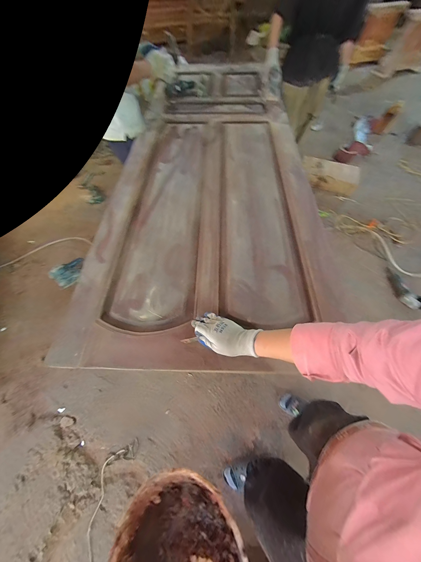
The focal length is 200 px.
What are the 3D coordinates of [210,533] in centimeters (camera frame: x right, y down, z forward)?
(0.0, 37.8, 30.6)

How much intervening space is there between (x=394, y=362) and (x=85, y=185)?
2455 millimetres

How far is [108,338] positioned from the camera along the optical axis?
567mm

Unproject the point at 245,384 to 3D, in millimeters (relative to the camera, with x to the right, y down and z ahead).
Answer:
(199, 590, 1165)

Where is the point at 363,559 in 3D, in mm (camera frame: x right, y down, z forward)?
(144, 262, 192)

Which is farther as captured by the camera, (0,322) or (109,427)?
(0,322)

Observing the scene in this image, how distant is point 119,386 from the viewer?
3.849 ft

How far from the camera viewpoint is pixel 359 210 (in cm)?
187.5

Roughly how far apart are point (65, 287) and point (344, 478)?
167.8 cm

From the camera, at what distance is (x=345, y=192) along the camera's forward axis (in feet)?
6.345

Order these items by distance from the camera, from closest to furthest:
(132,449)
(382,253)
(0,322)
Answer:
(132,449)
(0,322)
(382,253)

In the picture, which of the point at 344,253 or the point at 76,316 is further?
the point at 344,253

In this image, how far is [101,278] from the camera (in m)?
0.653

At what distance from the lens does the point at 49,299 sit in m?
1.390

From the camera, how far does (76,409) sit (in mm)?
1118

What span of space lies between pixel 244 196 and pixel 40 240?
195.5 centimetres

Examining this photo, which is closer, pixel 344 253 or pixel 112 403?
pixel 112 403

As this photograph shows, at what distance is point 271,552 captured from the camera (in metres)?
0.454

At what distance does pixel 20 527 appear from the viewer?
883 millimetres

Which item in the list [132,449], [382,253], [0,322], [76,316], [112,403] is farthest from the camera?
[382,253]

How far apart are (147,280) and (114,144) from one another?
3.124 feet

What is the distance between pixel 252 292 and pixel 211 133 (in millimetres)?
974

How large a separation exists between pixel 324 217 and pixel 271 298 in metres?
1.591
